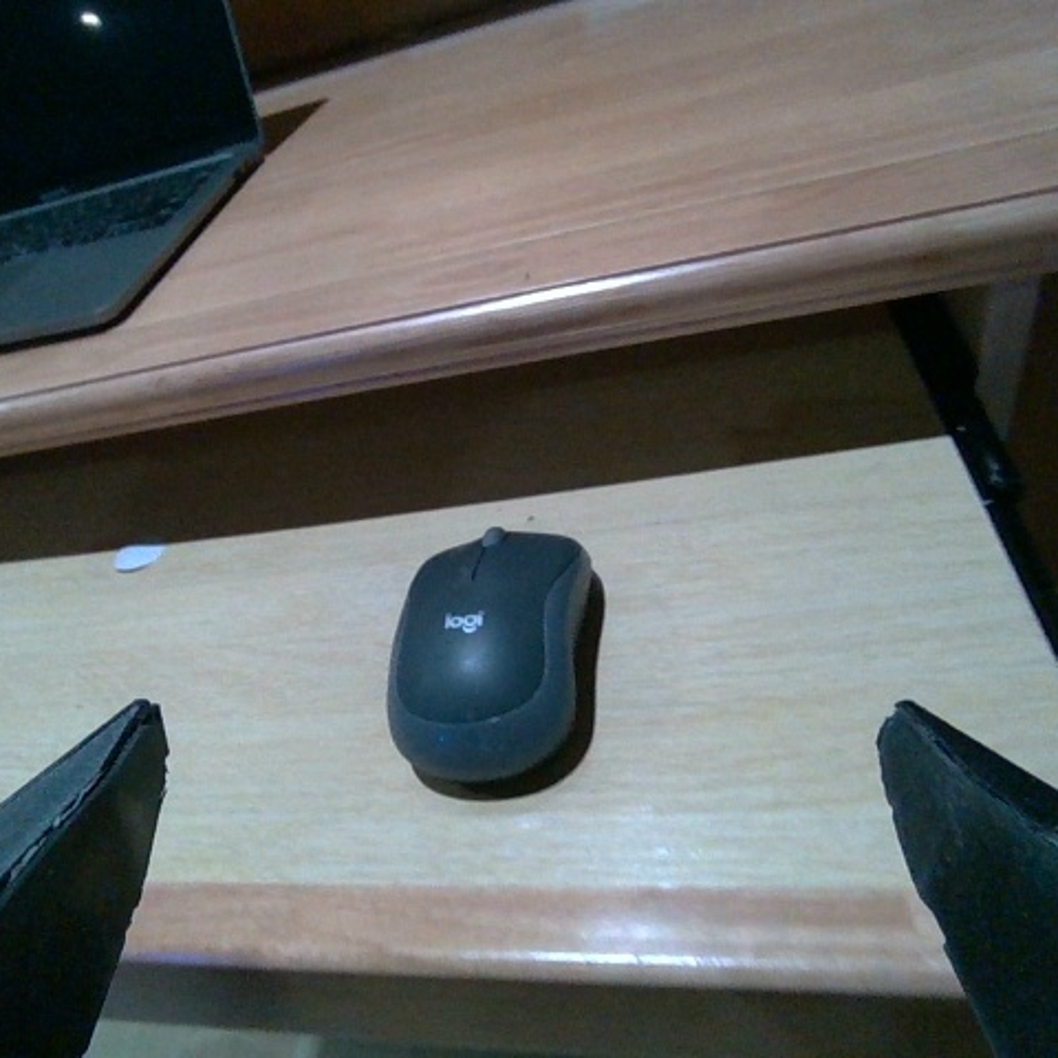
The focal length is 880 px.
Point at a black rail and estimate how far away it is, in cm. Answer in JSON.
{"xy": [981, 477], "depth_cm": 27.8}
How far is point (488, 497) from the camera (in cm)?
33.5
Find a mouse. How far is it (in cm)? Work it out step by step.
Pixel: (490, 653)
Edge pixels: (394, 644), (575, 668)
Size in pixels = √((575 − 394)² + (668 − 644)²) = 183 px
Actual size ≈ 5.2 cm
Depth = focal length × actual size / size in pixels = 880 × 5.2 / 183 = 25.0 cm
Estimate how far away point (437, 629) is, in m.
0.25
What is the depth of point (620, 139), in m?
0.38
